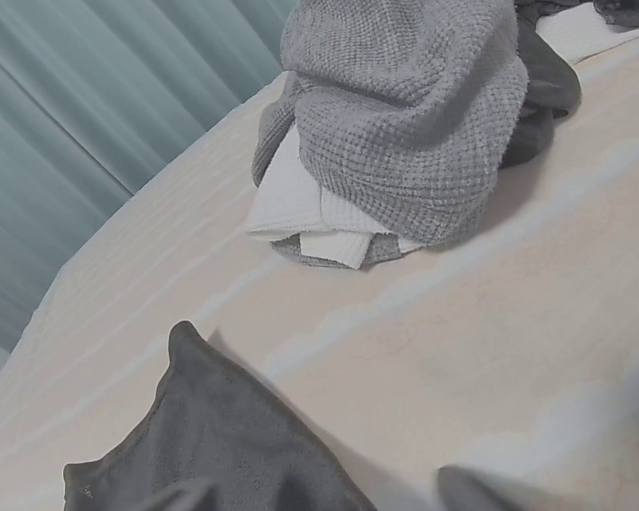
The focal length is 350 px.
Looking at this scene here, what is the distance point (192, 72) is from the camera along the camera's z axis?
3.790 ft

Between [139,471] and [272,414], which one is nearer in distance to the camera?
[272,414]

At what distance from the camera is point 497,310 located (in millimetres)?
110

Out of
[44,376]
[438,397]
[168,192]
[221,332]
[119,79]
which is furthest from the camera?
[119,79]

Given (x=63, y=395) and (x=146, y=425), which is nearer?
(x=146, y=425)

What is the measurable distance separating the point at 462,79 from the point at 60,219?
1784 mm

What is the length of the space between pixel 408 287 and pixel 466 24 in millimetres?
112

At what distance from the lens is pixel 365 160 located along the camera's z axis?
0.420 ft

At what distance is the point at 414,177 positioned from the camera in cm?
12.0

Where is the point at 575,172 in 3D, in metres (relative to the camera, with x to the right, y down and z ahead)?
(0.111, -0.039, 0.131)

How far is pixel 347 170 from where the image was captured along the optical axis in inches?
5.33

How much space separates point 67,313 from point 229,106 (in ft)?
3.13

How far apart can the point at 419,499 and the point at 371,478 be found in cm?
1.7

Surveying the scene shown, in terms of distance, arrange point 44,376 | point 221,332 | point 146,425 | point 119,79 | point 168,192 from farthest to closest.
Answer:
point 119,79
point 168,192
point 44,376
point 221,332
point 146,425

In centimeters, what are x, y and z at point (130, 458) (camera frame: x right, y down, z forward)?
(-10.1, 10.5, 14.9)

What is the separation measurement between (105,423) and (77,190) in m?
1.50

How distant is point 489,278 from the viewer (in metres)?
0.12

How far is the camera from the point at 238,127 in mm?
666

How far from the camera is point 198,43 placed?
1104 mm

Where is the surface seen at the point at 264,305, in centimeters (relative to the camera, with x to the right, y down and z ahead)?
(-3.1, 2.7, 18.9)

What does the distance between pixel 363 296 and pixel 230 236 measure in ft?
0.57

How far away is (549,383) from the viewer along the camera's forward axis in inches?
3.31
